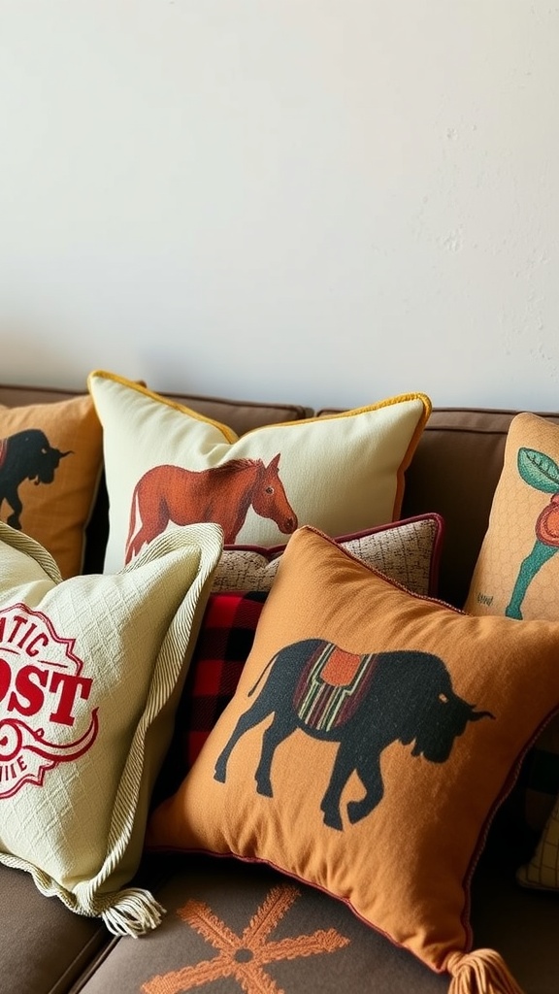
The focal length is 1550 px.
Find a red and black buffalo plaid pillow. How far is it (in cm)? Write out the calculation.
Position in the image: (210, 678)
Opposite edges: (154, 803), (244, 592)
Apparent size = sqrt((244 - 154)**2 + (803 - 592)**2) = 229 px
True size ~ 28.6 cm
Depth = focal length * true size / apparent size = 1550 * 28.6 / 229 = 193.6 cm
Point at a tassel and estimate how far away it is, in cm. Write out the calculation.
Position in the image: (132, 912)
Opposite edges: (103, 919), (163, 908)
Apparent size = sqrt((163 - 103)**2 + (919 - 908)**2) = 61 px
True size ~ 7.2 cm
Depth = focal length * true size / apparent size = 1550 * 7.2 / 61 = 183.0 cm
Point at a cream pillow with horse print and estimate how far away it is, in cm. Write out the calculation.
Position in the image: (246, 469)
Opposite edges: (107, 469), (408, 463)
Apparent size = sqrt((408 - 107)**2 + (469 - 463)**2) = 301 px
True size ~ 41.6 cm
Depth = focal length * true size / apparent size = 1550 * 41.6 / 301 = 214.2 cm
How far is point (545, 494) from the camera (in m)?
1.94
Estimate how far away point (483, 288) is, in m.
2.23
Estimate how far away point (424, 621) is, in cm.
177.8
